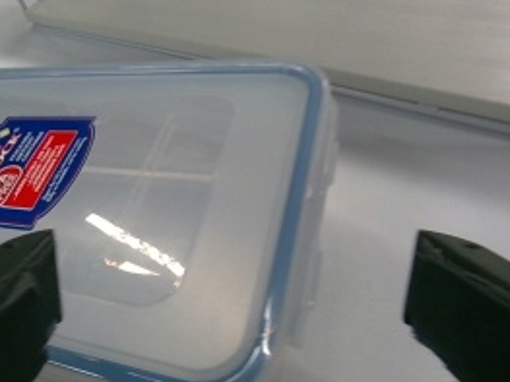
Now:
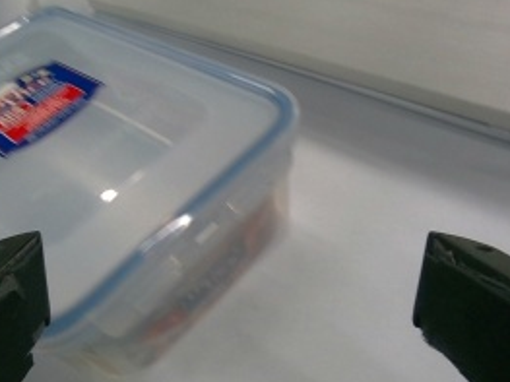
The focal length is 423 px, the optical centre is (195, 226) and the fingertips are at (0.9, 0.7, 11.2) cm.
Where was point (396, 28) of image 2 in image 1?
[326, 18]
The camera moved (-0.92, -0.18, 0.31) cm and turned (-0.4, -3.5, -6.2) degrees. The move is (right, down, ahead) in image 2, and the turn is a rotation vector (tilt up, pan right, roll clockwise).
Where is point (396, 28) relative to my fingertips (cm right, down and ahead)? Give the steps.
Same point in image 1: (326, 18)
Lens distortion: small
Corrected for the turn = (326, 18) rotated by (0.4, 3.5, 6.2) degrees = (378, 27)
Shift in x = 378 - 396 = -18 px
Pixels from centre = 378 - 195 = 183 px
Depth = (focal length * move right - pixels from centre * move ahead) / shift = (423 * (-0.92) - 183 * 0.31) / (-18) = (-389.16 - 56.73) / (-18) = -445.89 / (-18) = 24.8 cm
Right of the camera ~ 11.9 cm
Down from the camera ~ -11.8 cm
From the fingertips = (right, down, depth) - fingertips = (11.9, -11.8, 24.8) - (0.9, 0.7, 11.2) = (11.0, -12.5, 13.6) cm
Between the fingers? no
